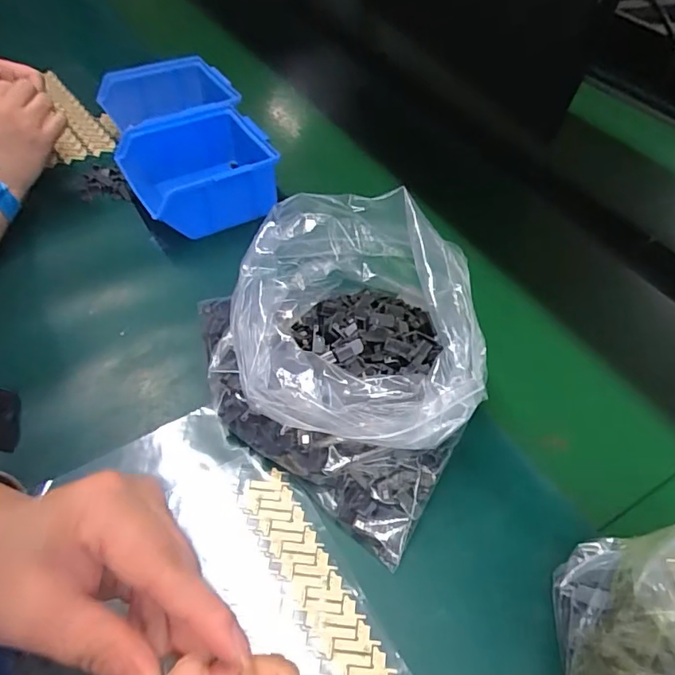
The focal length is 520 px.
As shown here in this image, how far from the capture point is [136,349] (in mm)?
452

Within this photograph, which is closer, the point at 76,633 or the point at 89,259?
the point at 76,633

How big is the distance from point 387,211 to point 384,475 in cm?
19.4

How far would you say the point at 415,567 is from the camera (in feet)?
1.083

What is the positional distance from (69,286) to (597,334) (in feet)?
1.712

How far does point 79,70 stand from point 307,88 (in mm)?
342

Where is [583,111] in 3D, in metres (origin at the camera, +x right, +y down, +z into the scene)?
(0.361, -0.330, 0.775)

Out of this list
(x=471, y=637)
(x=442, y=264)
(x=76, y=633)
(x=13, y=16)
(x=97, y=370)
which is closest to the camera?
(x=76, y=633)

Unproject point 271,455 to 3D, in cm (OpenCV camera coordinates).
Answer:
(-4.7, 8.4, 36.9)

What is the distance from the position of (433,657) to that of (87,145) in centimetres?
64.0

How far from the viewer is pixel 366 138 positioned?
84.3 cm

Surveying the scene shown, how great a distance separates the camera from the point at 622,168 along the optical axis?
26.45 inches

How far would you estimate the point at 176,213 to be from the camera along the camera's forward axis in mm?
514

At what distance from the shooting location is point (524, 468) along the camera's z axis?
37.8 centimetres

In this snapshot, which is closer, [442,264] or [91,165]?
[442,264]

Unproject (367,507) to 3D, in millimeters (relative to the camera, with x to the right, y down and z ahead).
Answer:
(20, 112, 338)

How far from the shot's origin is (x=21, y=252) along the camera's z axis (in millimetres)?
516

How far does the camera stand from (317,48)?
961 millimetres

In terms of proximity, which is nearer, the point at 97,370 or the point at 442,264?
the point at 442,264

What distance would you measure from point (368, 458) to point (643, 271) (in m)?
0.413

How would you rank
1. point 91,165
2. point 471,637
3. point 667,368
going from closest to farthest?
1. point 471,637
2. point 667,368
3. point 91,165

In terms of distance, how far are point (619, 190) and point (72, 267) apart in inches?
25.09

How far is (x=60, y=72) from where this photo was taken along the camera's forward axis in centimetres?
75.3
